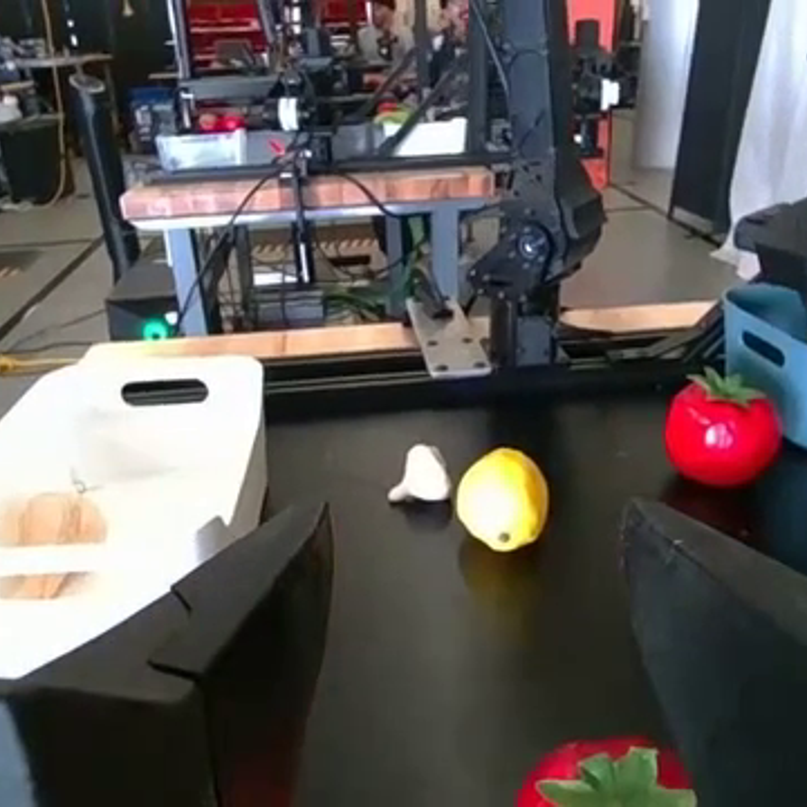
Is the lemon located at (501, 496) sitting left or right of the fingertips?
Right.
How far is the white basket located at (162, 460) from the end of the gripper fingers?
16.6 in.
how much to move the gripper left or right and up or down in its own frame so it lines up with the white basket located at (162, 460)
Left: 7.3 in, then down: 5.6 in.
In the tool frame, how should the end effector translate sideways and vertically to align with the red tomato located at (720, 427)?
Right: 6.7 in, then down: 4.1 in.
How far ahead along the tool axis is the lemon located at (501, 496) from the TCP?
10.3 in.
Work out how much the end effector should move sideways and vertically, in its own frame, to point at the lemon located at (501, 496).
Right: 1.3 in, then down: 4.9 in.
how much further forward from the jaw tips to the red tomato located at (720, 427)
12.2 in.
